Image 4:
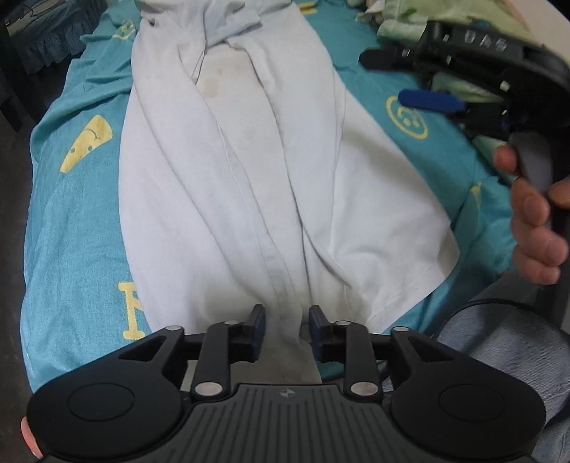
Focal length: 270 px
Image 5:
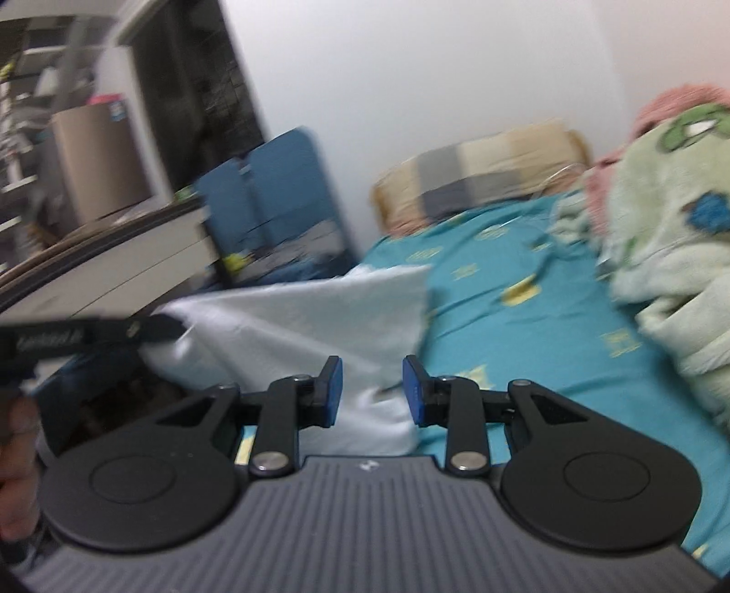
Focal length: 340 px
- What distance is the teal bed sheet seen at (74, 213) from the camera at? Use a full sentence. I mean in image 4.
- The depth of the teal bed sheet seen at (74, 213) is 0.181 m.
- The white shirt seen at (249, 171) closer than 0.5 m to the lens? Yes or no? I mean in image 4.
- yes
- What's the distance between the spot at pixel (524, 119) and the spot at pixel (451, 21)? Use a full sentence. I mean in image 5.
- The distance separating the spot at pixel (524, 119) and the spot at pixel (451, 21) is roughly 0.490 m.
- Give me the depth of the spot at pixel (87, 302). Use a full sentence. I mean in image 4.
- The spot at pixel (87, 302) has a depth from the camera of 0.167 m.
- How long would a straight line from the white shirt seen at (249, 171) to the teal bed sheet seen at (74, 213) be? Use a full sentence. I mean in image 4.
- The direct distance between the white shirt seen at (249, 171) and the teal bed sheet seen at (74, 213) works out to 0.167 m.
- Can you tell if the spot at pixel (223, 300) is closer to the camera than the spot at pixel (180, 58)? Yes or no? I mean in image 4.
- yes
